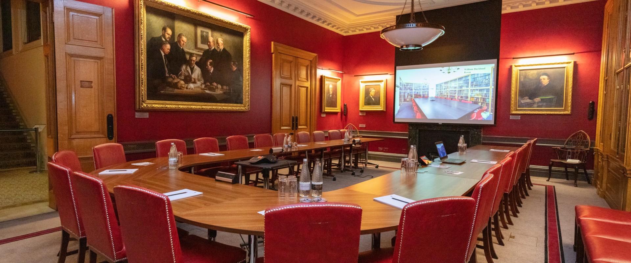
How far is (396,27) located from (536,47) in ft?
13.3

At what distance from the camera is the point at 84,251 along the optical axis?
2.14m

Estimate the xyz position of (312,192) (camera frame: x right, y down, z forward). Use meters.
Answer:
(-0.02, 0.40, 2.17)

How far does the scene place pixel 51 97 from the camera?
3908 millimetres

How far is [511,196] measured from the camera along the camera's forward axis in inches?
161

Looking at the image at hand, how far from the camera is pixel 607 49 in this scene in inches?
218

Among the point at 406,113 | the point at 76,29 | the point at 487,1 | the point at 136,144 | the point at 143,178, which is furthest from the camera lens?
the point at 406,113

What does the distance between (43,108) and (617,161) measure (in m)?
10.2

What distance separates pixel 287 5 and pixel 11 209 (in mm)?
5658

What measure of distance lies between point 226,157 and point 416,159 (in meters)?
2.22

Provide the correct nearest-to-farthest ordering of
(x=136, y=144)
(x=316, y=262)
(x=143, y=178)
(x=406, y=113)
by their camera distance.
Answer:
(x=316, y=262) < (x=143, y=178) < (x=136, y=144) < (x=406, y=113)

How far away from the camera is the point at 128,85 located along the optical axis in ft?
15.3

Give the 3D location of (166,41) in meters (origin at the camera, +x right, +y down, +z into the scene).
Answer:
(-2.28, -1.37, 4.99)

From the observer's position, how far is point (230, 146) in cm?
501

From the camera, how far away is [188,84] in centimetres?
531

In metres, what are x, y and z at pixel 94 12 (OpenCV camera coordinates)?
(-2.74, -1.47, 4.05)

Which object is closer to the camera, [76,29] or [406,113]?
[76,29]

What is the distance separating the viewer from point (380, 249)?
1944 millimetres

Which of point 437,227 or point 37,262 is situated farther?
point 37,262

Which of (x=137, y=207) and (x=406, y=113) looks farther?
(x=406, y=113)

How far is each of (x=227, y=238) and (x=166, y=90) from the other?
2.84 m

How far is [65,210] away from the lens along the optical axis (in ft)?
7.17

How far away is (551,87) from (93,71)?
7.93 m
